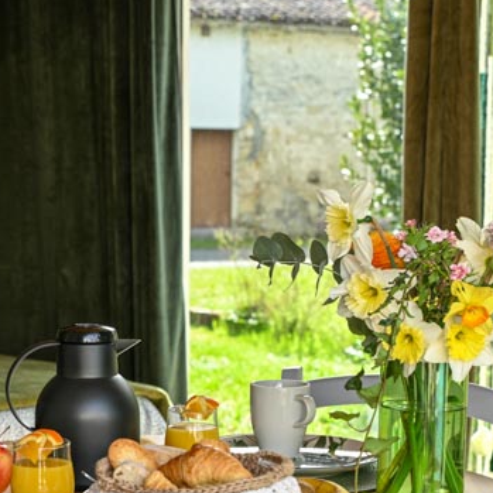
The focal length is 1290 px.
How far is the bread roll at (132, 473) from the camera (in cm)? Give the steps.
Edges: (111, 472), (153, 472)
Physical size ≈ 4.6 cm
Size in pixels = 153 - 111 = 42 px
Depth = focal length · physical size / size in pixels = 1290 · 4.6 / 42 = 141.3 cm
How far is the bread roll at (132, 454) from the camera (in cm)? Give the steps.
Edges: (107, 453), (155, 454)
Physical size ≈ 5.5 cm
Size in pixels = √((155 - 107)² + (454 - 453)²) = 48 px
Depth = focal length · physical size / size in pixels = 1290 · 5.5 / 48 = 147.8 cm
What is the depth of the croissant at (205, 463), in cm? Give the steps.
Edges: (162, 472), (240, 460)
Physical size ≈ 8.5 cm
Size in pixels = √((240 - 162)² + (472 - 460)²) = 79 px
Depth = focal length · physical size / size in pixels = 1290 · 8.5 / 79 = 138.8 cm
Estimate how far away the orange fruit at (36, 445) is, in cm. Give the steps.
Edges: (13, 452), (65, 439)
Physical size ≈ 6.9 cm
Size in pixels = √((65 - 13)² + (452 - 439)²) = 54 px
Depth = focal length · physical size / size in pixels = 1290 · 6.9 / 54 = 164.8 cm
